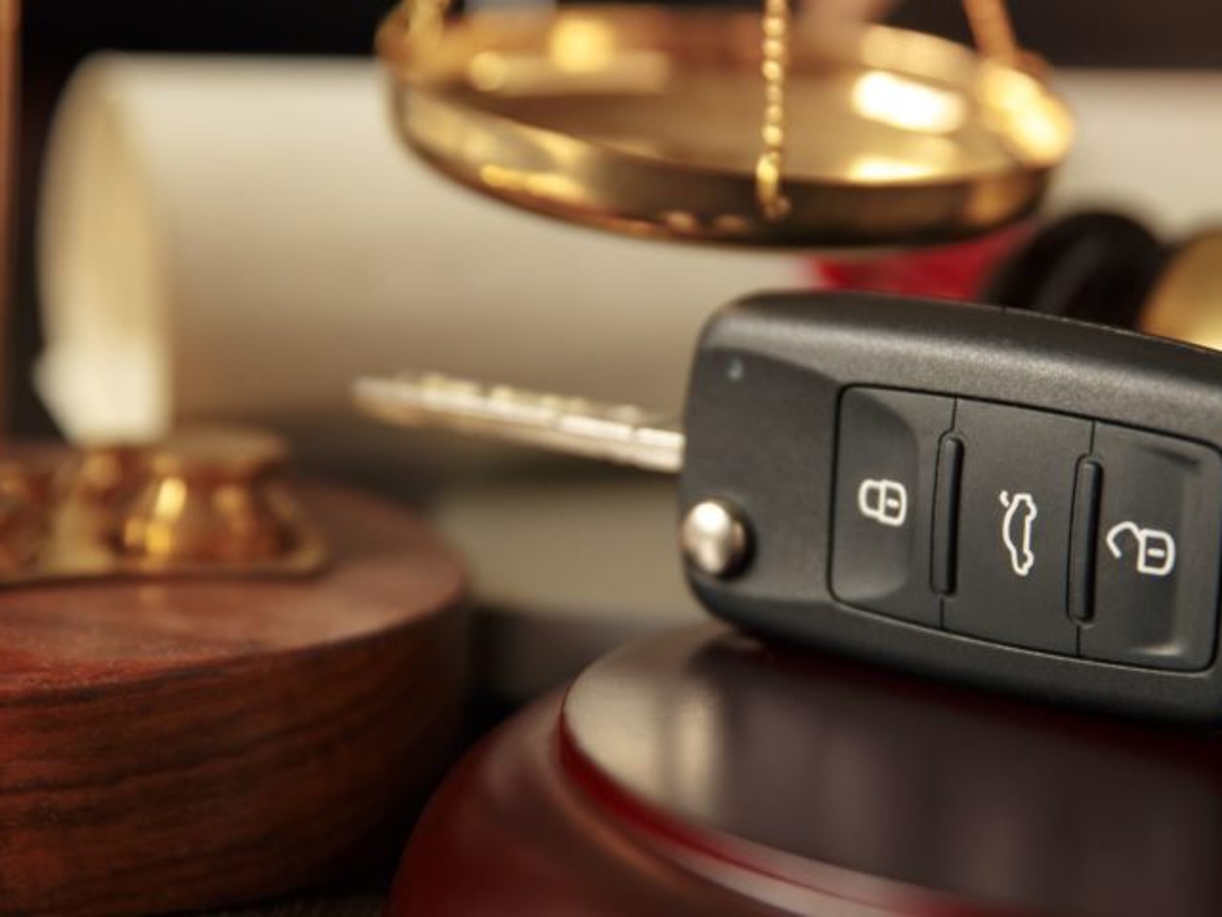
Q1. For a two-finger grasp, how wide is the key fob button seen at x=1014, y=526 (millimetres)? A rough figure will do. Say it as you would aloud.
A1. Twelve millimetres

Q2. How much distance separates the camera from the car key fob seen at x=993, y=501 (millimetres)? A rough figure will do. Say it as you would aloud.
A2. Three hundred ninety-three millimetres

Q3. Along its longest axis, how long is the key fob button seen at x=1014, y=526 (millimetres)? A rough figure will do. Say it as you would aloud.
A3. Twenty-five millimetres

Q4. How much distance separates the camera from the key fob button seen at x=1014, y=526 (millimetres)? A rough figure will do. Say it as you would aloud.
A4. Three hundred ninety-three millimetres

